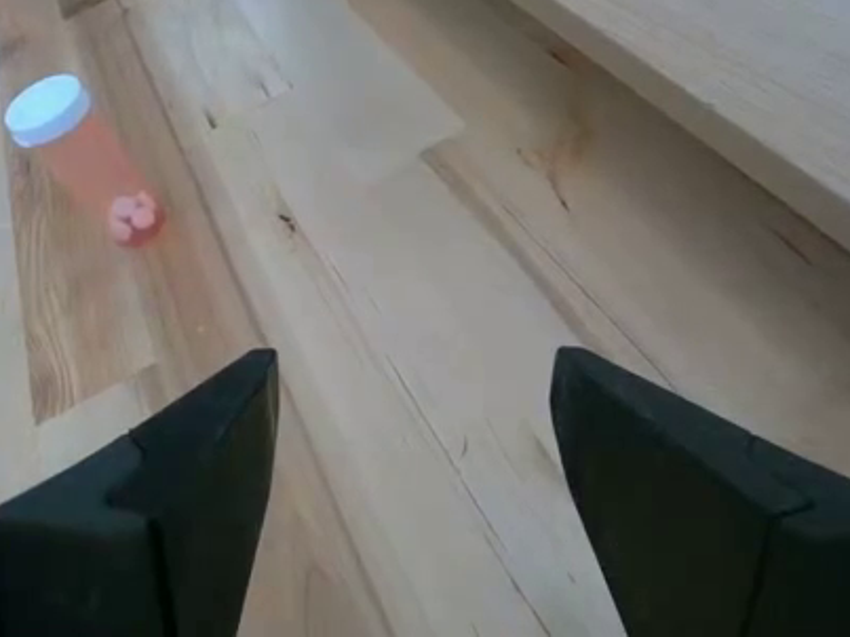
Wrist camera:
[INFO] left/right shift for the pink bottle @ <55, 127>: left 11 centimetres
